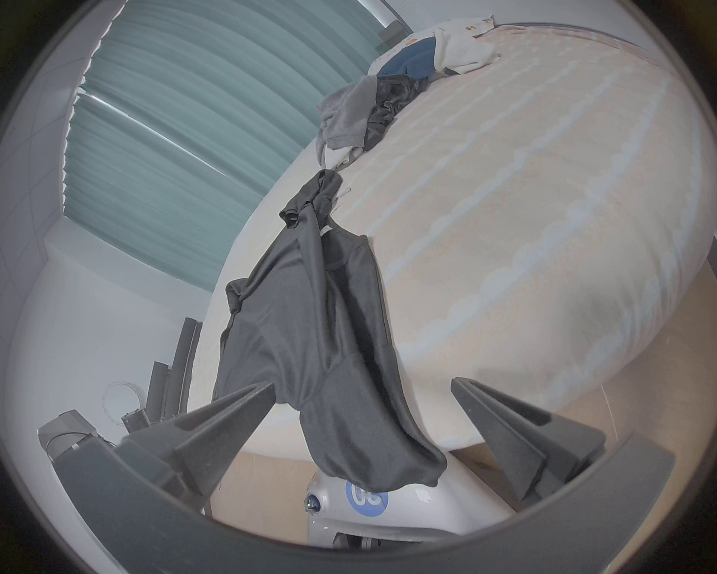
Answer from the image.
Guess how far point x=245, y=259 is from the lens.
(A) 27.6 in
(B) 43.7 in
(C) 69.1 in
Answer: (A)
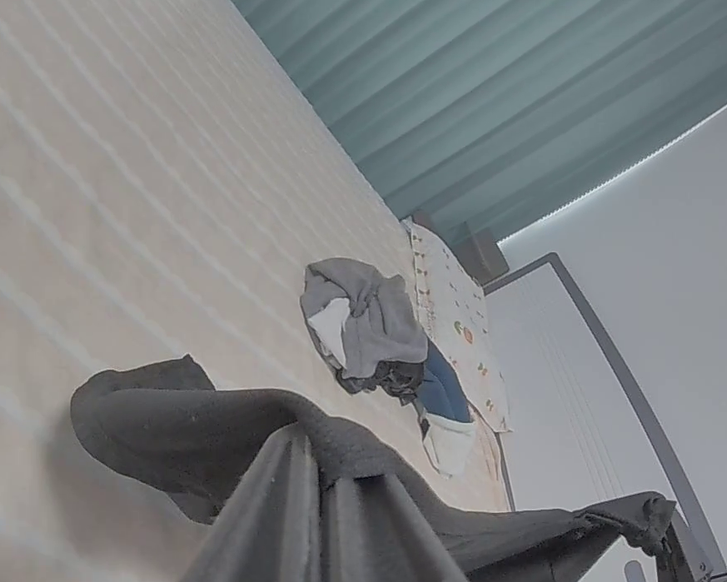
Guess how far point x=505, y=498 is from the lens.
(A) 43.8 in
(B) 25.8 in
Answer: (A)
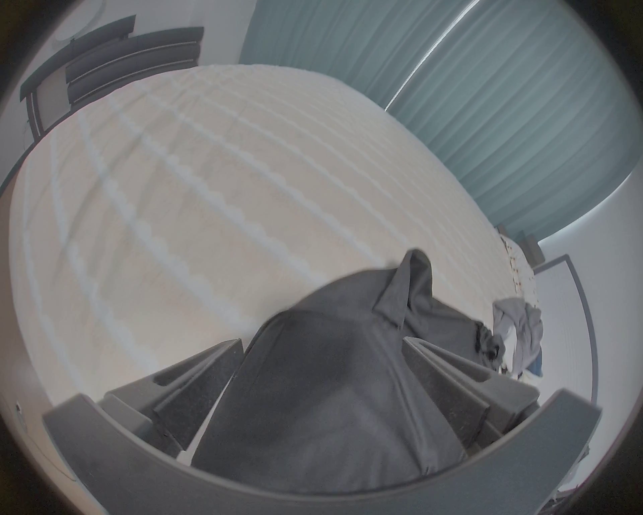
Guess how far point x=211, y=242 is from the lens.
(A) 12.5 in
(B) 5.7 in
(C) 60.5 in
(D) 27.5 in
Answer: (B)
